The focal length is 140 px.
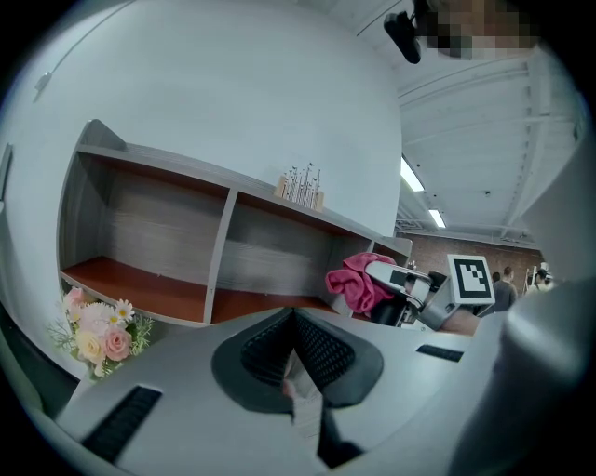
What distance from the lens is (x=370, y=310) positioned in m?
0.19

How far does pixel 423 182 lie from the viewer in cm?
222.0

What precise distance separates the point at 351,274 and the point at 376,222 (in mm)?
421

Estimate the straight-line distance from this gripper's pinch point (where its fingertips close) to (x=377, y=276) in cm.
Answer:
12.6

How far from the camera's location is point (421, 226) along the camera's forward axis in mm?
4361

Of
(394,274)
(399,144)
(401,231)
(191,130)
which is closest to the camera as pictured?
(394,274)

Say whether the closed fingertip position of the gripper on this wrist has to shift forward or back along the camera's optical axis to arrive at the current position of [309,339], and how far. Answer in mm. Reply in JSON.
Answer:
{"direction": "back", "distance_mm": 28}

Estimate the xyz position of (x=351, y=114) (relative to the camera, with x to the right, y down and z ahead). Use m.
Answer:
(0.209, -0.476, 0.418)

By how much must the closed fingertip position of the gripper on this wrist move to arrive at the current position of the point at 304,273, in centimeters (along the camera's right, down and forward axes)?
(1.4, 5.1, 28.5)

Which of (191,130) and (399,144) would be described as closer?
(191,130)

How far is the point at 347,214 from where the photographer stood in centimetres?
44.3

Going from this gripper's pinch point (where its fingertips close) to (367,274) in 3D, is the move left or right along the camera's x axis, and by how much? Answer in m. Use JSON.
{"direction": "right", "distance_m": 0.095}

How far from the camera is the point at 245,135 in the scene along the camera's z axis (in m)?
0.28

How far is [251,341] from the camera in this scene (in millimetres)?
62

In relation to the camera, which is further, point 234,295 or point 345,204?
point 345,204

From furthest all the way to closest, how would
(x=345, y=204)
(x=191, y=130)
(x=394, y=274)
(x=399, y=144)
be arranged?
(x=399, y=144)
(x=345, y=204)
(x=191, y=130)
(x=394, y=274)

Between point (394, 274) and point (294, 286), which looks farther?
point (294, 286)

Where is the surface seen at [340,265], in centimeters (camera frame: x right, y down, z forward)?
(12.2, 7.9, 38.5)

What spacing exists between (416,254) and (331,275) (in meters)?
6.46

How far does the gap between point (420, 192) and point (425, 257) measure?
3.28m

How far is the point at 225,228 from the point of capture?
0.18 m

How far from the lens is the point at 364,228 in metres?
0.49

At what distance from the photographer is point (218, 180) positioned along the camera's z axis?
165 mm

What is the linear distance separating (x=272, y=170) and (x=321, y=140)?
0.19 meters

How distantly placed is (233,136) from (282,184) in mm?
178

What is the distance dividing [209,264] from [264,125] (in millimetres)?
362

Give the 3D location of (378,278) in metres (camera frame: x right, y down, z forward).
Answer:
(0.113, 0.057, 0.176)
